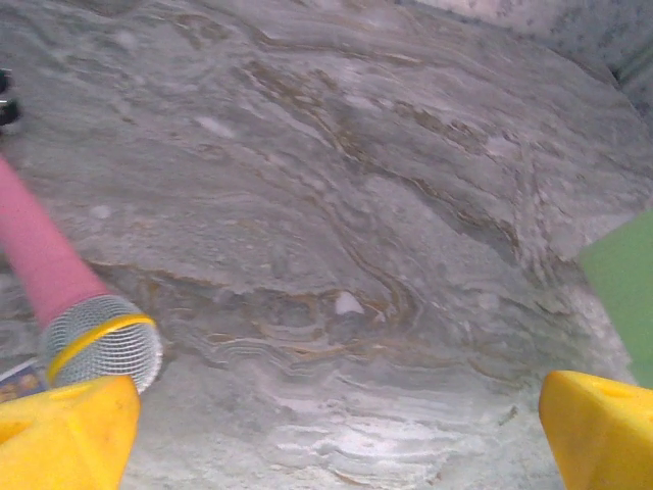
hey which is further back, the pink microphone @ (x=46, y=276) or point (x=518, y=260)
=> Point (x=518, y=260)
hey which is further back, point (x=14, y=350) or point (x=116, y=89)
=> Point (x=116, y=89)
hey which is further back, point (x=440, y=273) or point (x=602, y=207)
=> Point (x=602, y=207)
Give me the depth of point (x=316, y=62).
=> Around 16.2 in
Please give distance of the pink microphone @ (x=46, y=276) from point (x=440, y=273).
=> Around 10.8 in
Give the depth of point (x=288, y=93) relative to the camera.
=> Around 14.8 in
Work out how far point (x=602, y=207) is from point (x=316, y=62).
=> Around 14.7 in
